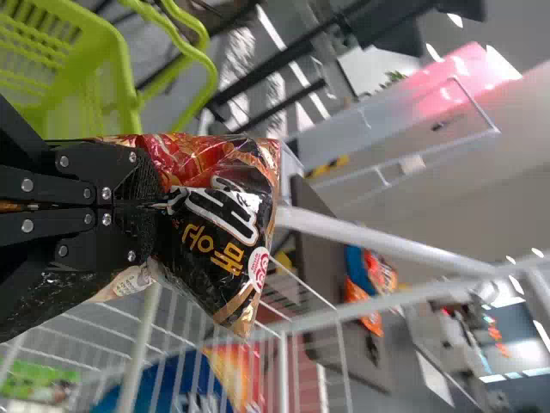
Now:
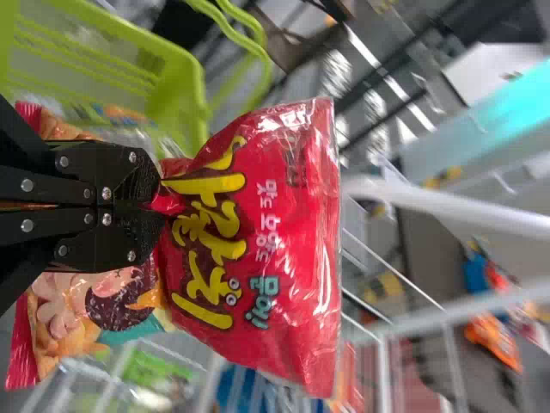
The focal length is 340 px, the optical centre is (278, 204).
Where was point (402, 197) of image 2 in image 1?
[318, 228]
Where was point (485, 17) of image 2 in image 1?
[379, 24]
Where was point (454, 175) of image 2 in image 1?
[342, 161]
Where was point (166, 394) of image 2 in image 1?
[47, 402]
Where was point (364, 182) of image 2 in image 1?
[286, 213]
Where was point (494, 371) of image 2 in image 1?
[363, 338]
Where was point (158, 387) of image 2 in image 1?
[37, 396]
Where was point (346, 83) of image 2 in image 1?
[249, 58]
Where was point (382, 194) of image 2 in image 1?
[301, 224]
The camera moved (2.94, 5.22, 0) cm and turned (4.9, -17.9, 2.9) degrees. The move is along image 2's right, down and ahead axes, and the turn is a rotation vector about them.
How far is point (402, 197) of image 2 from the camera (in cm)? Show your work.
Match in image 1: (318, 228)
Lens distortion: small
Without the rotation = (318, 228) rotated by (-4.9, 17.9, -2.9) degrees = (437, 256)
Parallax in y = 256 − 197 = 59 px
Pixels from centre = 256 − 204 = 52 px
Depth = (focal length × move down − pixels from centre × move ahead) ÷ parallax = (340 × 5.22 − 52 × 0) ÷ 59 = (1774.8 − 0) ÷ 59 = 1774.8 ÷ 59 = 30.1 cm
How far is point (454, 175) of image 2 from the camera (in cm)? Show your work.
Match in image 1: (342, 161)
Lens distortion: small
Without the rotation = (342, 161) rotated by (-4.9, 17.9, -2.9) degrees = (460, 181)
Parallax in x = 460 − 454 = 6 px, too small to triangulate
Estimated depth ≈ 203.7 cm
